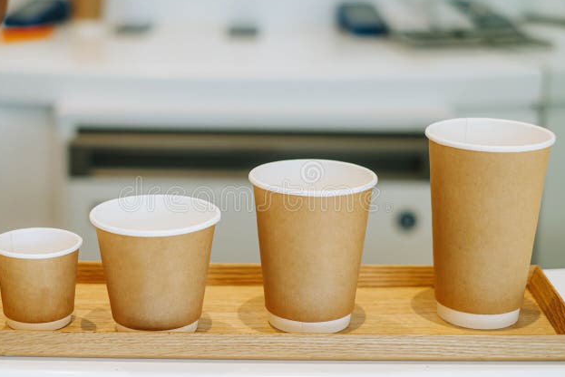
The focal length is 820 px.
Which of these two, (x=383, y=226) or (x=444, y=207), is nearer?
(x=444, y=207)

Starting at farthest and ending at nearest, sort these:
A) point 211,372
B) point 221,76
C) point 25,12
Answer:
point 25,12 → point 221,76 → point 211,372

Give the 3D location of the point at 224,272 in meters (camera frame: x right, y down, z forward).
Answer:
(-0.05, 0.07, 0.69)

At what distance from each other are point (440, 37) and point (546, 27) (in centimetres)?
24

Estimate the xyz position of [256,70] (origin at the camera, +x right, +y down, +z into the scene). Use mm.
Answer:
(-48, -218, 1509)

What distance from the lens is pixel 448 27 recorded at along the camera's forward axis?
170 centimetres

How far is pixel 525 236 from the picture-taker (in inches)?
23.0

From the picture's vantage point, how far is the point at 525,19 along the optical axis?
1.54 metres

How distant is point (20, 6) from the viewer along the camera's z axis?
6.43 feet

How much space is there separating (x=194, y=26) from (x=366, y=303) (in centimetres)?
146

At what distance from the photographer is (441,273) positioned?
24.1 inches

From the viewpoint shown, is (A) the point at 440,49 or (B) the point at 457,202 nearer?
(B) the point at 457,202

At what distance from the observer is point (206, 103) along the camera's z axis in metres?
1.51

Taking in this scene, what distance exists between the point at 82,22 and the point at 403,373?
1.52 m

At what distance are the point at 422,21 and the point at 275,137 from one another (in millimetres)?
469

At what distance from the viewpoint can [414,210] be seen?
154 cm

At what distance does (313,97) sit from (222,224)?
29 cm

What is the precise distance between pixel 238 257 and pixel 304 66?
381 mm

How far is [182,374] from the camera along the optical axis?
54 cm

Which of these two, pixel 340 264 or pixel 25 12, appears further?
pixel 25 12

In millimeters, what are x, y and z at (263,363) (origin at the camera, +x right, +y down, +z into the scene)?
(-13, 119, 556)

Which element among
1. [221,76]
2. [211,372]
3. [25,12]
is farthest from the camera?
[25,12]

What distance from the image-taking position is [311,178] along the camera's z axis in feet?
2.01
